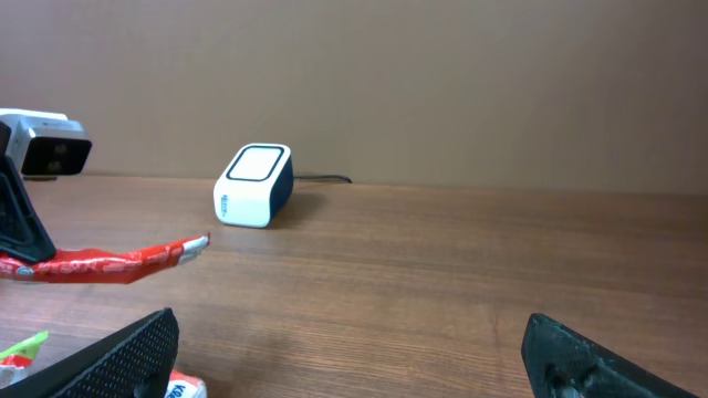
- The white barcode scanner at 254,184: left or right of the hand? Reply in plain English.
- Left, no doubt.
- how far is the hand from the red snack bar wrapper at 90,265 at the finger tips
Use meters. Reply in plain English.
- I'd put it at 0.198 m.
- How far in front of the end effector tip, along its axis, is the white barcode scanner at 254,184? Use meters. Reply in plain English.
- 0.390 m forward.
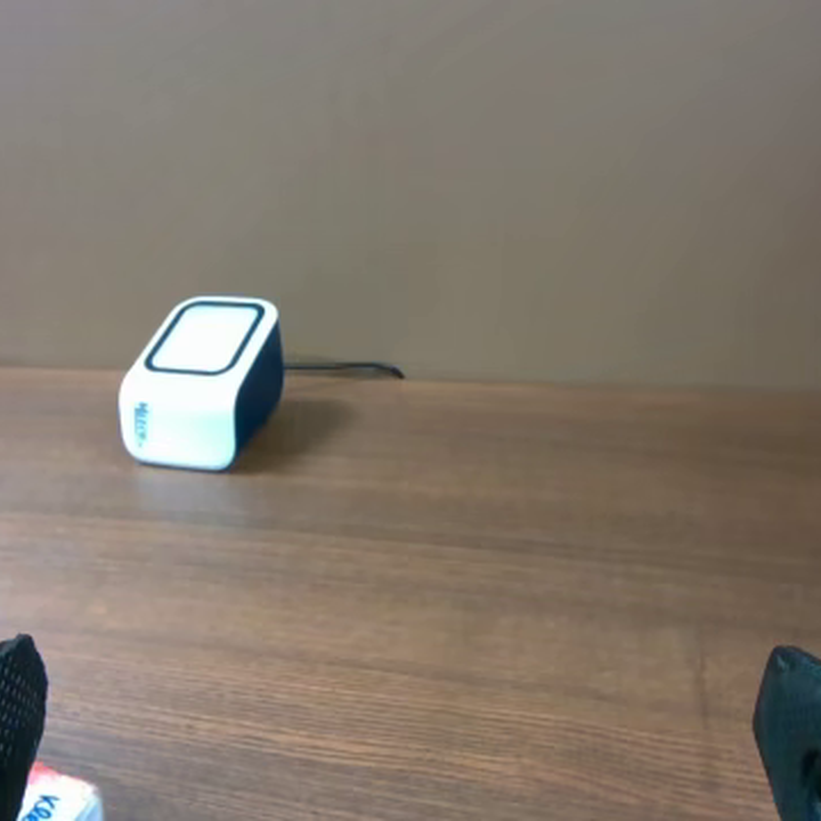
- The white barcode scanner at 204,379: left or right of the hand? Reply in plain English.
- Left, no doubt.
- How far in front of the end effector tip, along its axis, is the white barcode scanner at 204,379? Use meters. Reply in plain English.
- 0.391 m forward.
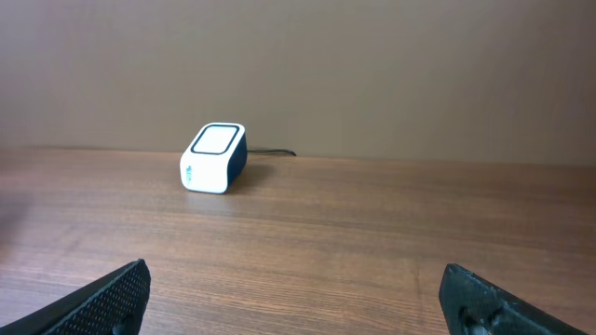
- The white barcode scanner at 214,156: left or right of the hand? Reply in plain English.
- Left, no doubt.
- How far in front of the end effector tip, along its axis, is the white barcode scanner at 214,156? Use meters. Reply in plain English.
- 0.390 m forward.
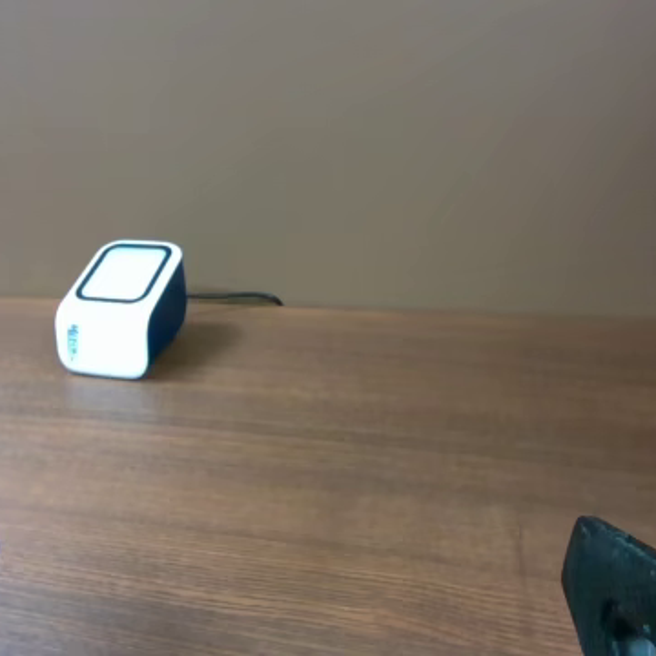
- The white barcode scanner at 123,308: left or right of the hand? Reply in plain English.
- Left, no doubt.
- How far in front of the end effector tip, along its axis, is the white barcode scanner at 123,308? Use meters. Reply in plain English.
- 0.387 m forward.
